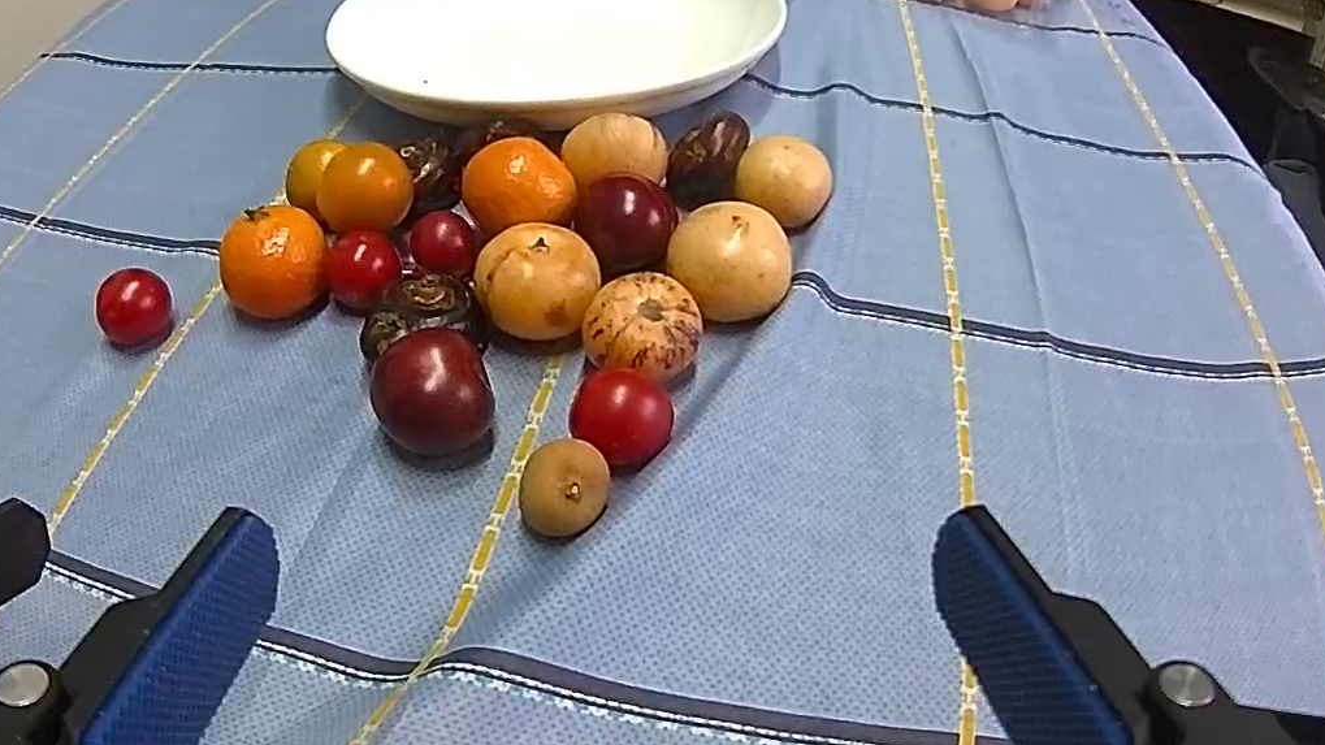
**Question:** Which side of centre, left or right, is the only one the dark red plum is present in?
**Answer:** left

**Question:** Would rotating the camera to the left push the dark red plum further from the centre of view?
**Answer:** no

